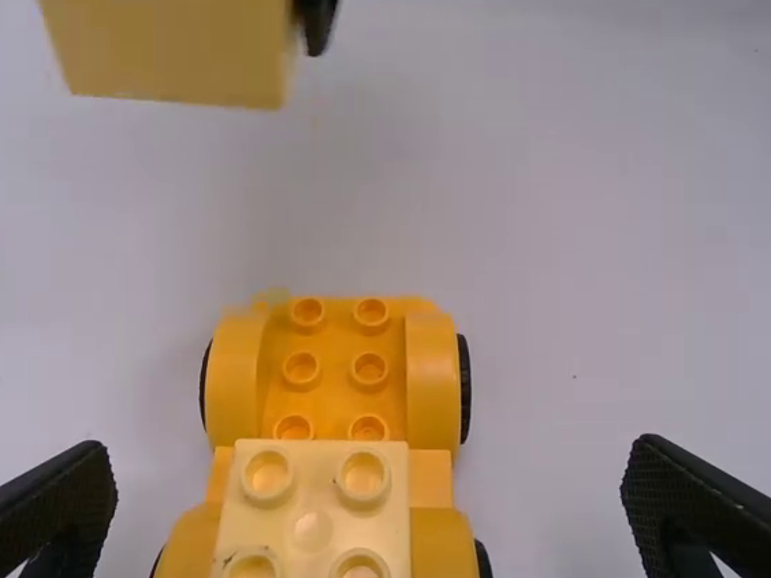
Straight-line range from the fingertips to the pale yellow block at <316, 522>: 1.3 centimetres.
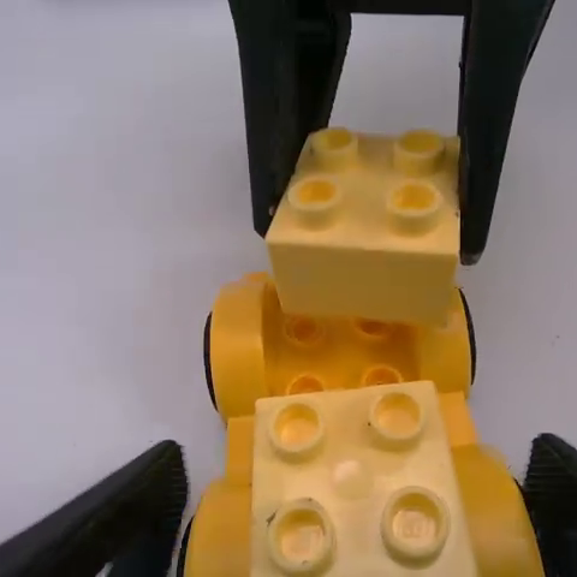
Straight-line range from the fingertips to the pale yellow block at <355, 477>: 2.3 centimetres.
